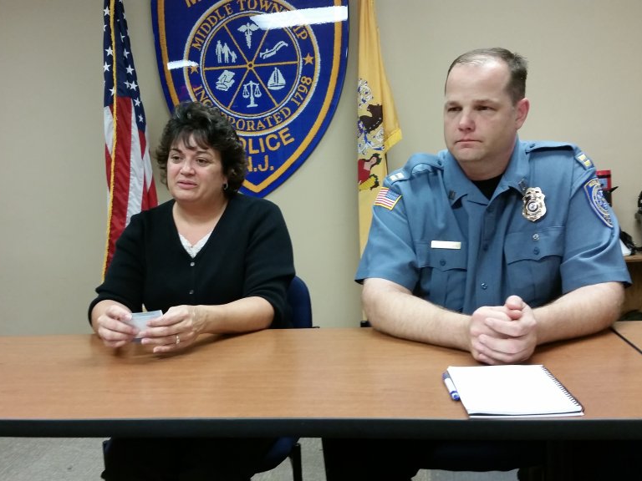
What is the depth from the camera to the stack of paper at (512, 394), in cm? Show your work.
Edges: (448, 393), (568, 390)
True size parallel to the image plane ≈ 20.1 cm
Size in pixels = sqrt((568 - 448)^2 + (393 - 390)^2) = 120 px
Focal length ≈ 570 px
Depth = focal length * true size / size in pixels = 570 * 20.1 / 120 = 95.5 cm
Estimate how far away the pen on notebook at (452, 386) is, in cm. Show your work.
Edges: (444, 372), (458, 401)
True size parallel to the image plane ≈ 5.5 cm
Size in pixels = sqrt((458 - 444)^2 + (401 - 372)^2) = 32 px
Depth = focal length * true size / size in pixels = 570 * 5.5 / 32 = 98.0 cm
